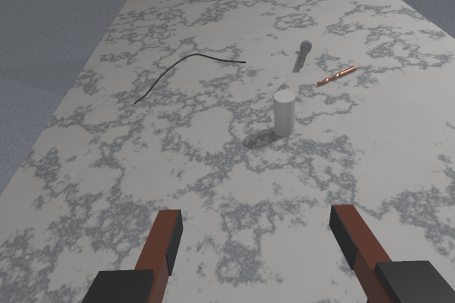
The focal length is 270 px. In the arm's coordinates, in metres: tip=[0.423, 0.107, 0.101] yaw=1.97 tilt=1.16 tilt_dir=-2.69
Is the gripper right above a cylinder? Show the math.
Cylinder: at (284, 113)
Spot straight below the gripper: (266, 293)
Gap right in the picture ≈ 0.044 m
Gap up in the picture ≈ 0.207 m
Picture right, in the arm's axes = (cos(yaw), sin(yaw)) = (cos(1.97), sin(1.97)) = (-0.389, 0.921)
Picture up, in the arm's axes = (-sin(yaw), cos(yaw)) = (-0.921, -0.389)
Move = gap right × picture right + gap up × picture up = 0.044 × (-0.389, 0.921) + 0.207 × (-0.921, -0.389) = (-0.208, -0.040) m
Target = tip + move = (0.423, 0.107) + (-0.208, -0.040) = (0.215, 0.067) m
Length of the move = √((-0.208)² + (-0.040)²) = 0.212 m
Lined up (within 0.02 m)? 0.212 ≥ 0.02, so no
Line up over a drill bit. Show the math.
Drill bit: at (338, 75)
Spot straight below the gripper: (266, 293)
Gap right in the picture ≈ 0.156 m
Gap up in the picture ≈ 0.342 m
Picture right, in the arm's axes = (cos(yaw), sin(yaw)) = (cos(1.97), sin(1.97)) = (-0.389, 0.921)
Picture up, in the arm's axes = (-sin(yaw), cos(yaw)) = (-0.921, -0.389)
Move = gap right × picture right + gap up × picture up = 0.156 × (-0.389, 0.921) + 0.342 × (-0.921, -0.389) = (-0.376, 0.011) m
Target = tip + move = (0.423, 0.107) + (-0.376, 0.011) = (0.047, 0.118) m
Length of the move = √((-0.376)² + 0.011²) = 0.376 m
Lined up before the move (within 0.02 m)? 0.376 ≥ 0.02, so no
